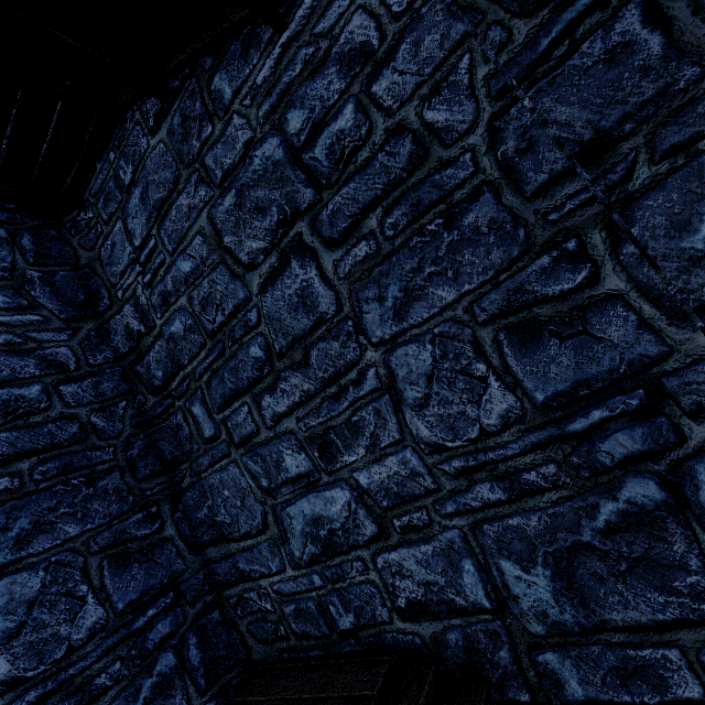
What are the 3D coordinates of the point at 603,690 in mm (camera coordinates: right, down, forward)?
(1504, 2026, 2115)

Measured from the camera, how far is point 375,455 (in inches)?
108

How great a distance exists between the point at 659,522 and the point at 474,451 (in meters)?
0.98

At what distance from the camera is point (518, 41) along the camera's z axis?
1.95m

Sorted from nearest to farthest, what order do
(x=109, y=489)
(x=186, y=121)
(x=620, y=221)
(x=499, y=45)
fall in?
(x=620, y=221)
(x=499, y=45)
(x=186, y=121)
(x=109, y=489)

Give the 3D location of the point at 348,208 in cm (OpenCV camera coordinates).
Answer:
(-3, -106, 261)

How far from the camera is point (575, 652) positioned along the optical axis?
2170mm

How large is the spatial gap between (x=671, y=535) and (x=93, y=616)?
14.5 ft

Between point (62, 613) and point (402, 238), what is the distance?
13.7 ft

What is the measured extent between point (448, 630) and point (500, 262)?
104 inches

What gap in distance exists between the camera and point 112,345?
438 centimetres

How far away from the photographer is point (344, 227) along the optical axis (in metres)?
2.64

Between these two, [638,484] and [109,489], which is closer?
[638,484]

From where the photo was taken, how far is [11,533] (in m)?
3.03

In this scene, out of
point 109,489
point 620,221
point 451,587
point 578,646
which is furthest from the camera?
point 109,489

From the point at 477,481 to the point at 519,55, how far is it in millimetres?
2544

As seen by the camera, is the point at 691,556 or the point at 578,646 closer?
the point at 691,556

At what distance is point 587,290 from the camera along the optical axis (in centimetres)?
192

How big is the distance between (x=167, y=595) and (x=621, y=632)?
3.87m

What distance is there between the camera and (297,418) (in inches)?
122

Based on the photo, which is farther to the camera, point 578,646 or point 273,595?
point 273,595

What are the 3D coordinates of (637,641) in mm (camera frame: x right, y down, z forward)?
(1613, 1638, 1997)

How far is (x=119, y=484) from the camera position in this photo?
379 centimetres
